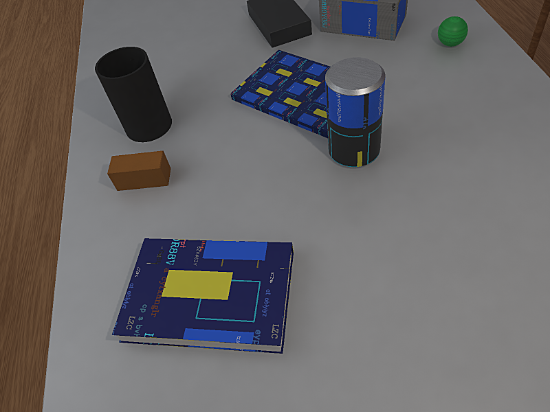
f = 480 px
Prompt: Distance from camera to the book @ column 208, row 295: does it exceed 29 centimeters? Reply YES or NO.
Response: YES

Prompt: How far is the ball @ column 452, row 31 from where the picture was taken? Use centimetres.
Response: Roughly 70.2 centimeters

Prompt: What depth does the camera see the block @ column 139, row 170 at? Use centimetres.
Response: Roughly 60.0 centimeters

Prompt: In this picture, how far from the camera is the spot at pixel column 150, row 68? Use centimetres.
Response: Roughly 62.5 centimeters

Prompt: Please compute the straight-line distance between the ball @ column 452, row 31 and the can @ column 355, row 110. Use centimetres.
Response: Roughly 28.8 centimeters

